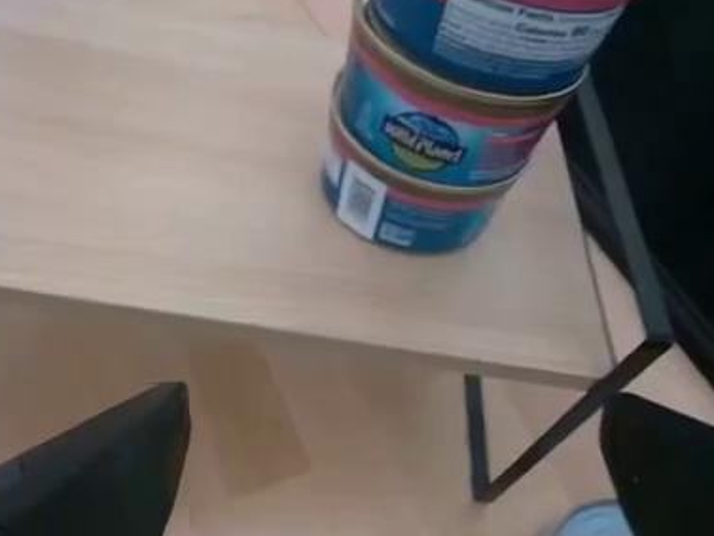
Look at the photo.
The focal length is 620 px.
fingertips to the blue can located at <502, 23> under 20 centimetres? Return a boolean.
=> true
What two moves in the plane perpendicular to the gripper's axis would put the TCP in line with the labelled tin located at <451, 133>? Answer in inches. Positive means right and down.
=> [1.0, -1.5]
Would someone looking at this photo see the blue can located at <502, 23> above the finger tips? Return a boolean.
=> true
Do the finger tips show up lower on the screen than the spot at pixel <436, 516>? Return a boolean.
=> false
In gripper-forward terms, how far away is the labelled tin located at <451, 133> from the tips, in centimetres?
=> 11.6
